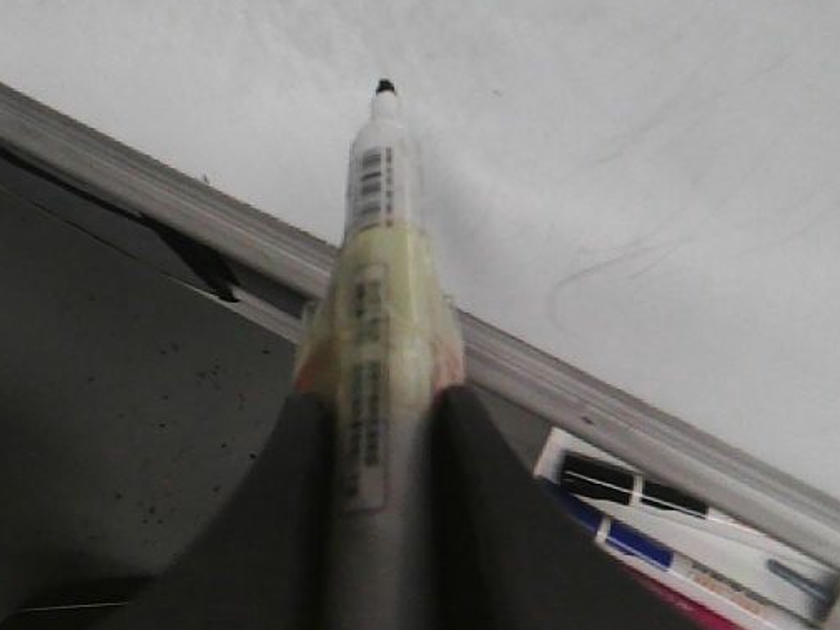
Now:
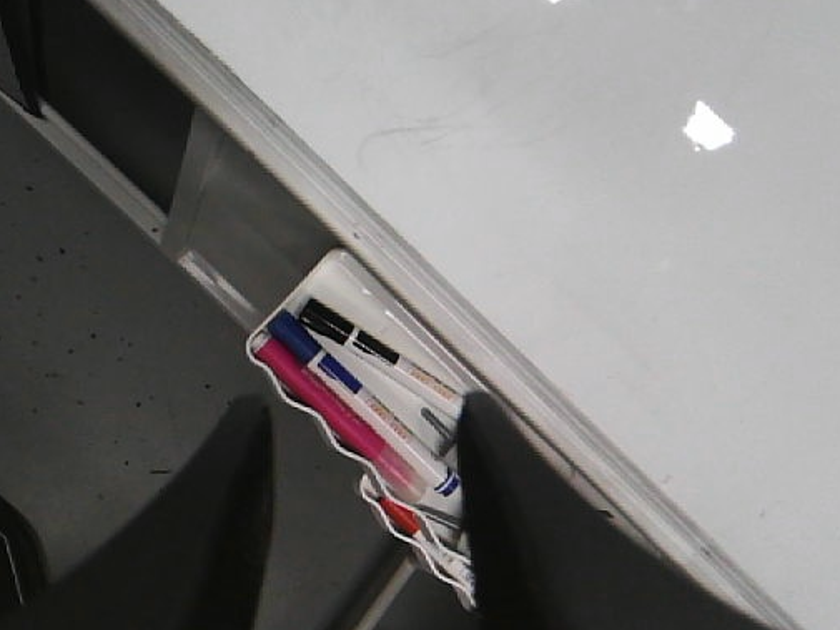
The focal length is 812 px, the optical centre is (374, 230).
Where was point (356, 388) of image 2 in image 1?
[668, 558]
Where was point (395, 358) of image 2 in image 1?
[702, 507]
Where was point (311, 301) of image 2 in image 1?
[568, 457]
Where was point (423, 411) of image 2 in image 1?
[770, 565]
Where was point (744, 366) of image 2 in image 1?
out of view
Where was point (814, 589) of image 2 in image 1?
out of view
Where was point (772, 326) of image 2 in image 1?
out of view
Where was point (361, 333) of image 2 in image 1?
[647, 484]
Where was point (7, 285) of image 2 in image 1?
hidden
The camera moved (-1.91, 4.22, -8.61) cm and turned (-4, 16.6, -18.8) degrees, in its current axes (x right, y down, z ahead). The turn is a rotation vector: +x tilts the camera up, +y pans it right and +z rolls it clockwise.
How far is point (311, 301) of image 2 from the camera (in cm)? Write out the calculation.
In image 1: (568, 457)
Lens distortion: small
With the camera's turn undone = (568, 457) rotated by (4, -16.6, 18.8) degrees = (261, 406)
Disparity in y = 406 - 301 = 105 px
Pixels from centre = 406 - 230 = 176 px
Depth = (focal length * move down - pixels from centre * move ahead) / disparity = (812 * 4.22 - 176 * (-8.61)) / 105 = (3426.64 - (-1515.36)) / 105 = 4942 / 105 = 47.1 cm
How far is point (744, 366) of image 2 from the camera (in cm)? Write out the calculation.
In image 1: out of view, so can't triangulate
Depth by eye ≈ 30.7 cm
